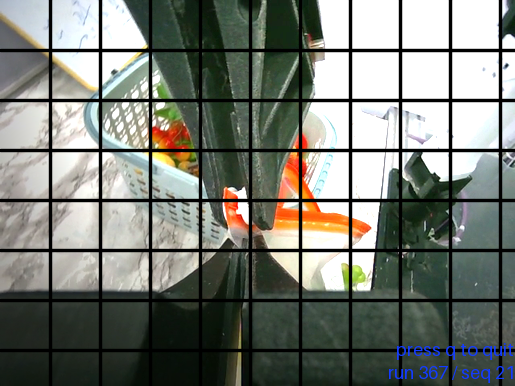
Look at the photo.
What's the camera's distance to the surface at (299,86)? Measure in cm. 16 cm
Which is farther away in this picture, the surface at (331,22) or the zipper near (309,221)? the surface at (331,22)
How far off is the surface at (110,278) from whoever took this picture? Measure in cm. 43 cm
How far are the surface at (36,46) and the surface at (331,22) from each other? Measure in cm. 56 cm
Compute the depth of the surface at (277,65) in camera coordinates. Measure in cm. 14 cm
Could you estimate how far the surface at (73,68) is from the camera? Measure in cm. 57 cm
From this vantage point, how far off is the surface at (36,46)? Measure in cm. 54 cm
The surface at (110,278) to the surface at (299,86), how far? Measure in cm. 39 cm
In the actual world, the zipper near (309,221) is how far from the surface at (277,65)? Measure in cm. 7 cm
